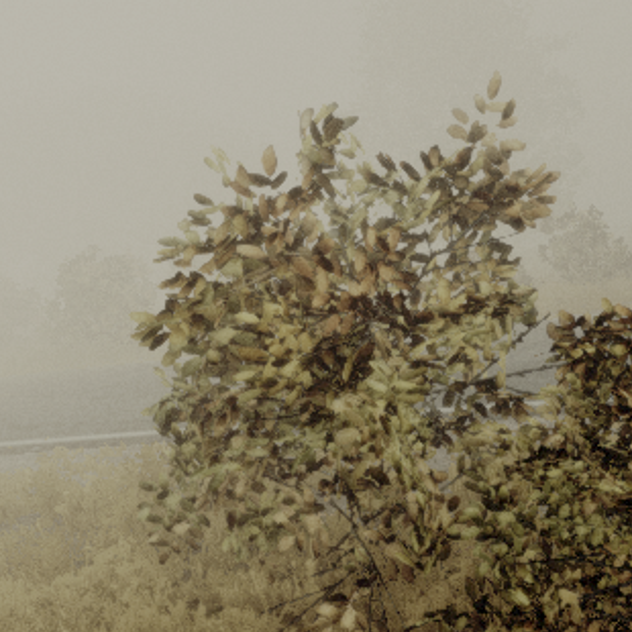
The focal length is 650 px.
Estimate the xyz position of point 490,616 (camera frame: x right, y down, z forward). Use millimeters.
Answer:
(999, 1713, 3556)

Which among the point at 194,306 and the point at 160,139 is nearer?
the point at 194,306

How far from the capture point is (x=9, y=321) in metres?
30.9

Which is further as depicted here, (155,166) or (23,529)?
(155,166)

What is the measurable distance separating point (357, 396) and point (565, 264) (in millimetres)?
18709

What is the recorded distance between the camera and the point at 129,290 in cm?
2459

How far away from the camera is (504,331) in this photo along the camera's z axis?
14.5ft

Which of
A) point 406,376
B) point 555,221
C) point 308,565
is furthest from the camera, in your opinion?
point 555,221

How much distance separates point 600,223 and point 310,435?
781 inches

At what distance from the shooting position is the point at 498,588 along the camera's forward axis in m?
3.49

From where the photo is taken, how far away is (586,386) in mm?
3182

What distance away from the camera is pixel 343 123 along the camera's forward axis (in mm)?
3464

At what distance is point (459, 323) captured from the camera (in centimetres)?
425

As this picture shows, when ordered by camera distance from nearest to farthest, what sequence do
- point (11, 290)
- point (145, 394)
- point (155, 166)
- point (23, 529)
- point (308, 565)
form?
point (308, 565) → point (23, 529) → point (145, 394) → point (11, 290) → point (155, 166)

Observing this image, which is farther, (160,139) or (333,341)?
(160,139)

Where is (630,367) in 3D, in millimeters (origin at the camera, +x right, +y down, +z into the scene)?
(1561, 258, 3049)

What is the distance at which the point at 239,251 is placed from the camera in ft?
12.7

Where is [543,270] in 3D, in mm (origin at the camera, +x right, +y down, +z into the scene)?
(9810, -1943, 27023)

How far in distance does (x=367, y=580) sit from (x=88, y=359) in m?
19.7
